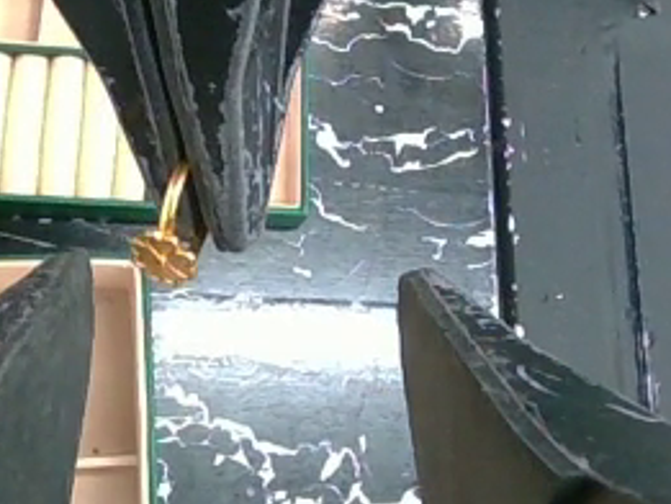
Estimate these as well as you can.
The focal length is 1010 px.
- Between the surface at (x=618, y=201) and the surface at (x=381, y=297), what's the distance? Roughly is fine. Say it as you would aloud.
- Thirteen centimetres
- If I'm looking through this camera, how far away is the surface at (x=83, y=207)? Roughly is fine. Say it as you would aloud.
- Forty-one centimetres
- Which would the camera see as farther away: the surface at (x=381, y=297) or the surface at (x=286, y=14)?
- The surface at (x=381, y=297)
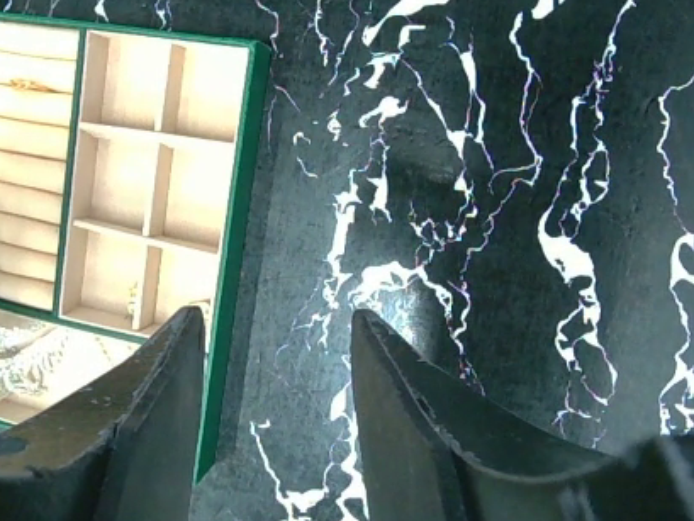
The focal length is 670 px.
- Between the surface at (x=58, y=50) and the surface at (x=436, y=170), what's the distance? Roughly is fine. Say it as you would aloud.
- Nineteen centimetres
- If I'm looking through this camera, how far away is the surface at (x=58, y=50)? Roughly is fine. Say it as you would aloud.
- Thirty-one centimetres
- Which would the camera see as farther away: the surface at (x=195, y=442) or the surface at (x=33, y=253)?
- The surface at (x=33, y=253)
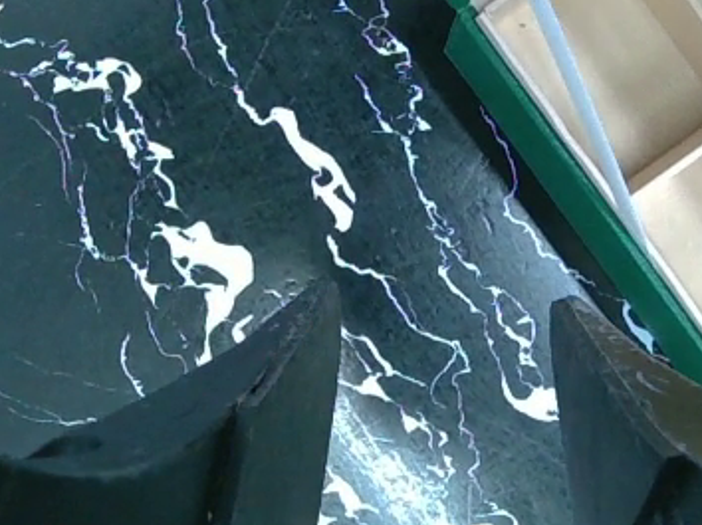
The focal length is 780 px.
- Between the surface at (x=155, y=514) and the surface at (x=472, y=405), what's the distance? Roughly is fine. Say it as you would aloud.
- Twenty-five centimetres
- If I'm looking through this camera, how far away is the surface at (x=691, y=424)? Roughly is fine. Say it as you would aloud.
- Eight centimetres
